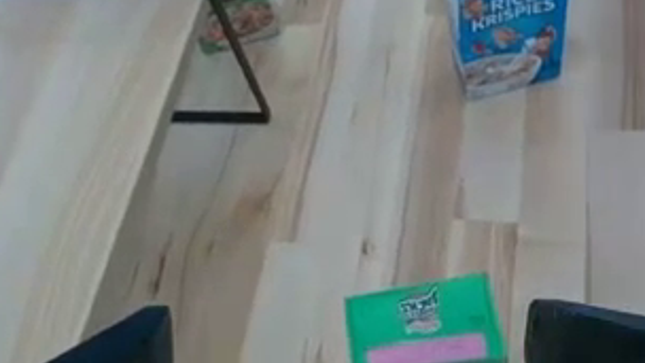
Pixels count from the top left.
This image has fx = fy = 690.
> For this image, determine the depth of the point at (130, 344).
87 millimetres
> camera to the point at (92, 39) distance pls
448 millimetres
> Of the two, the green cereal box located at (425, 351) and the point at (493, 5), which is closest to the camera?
The green cereal box located at (425, 351)
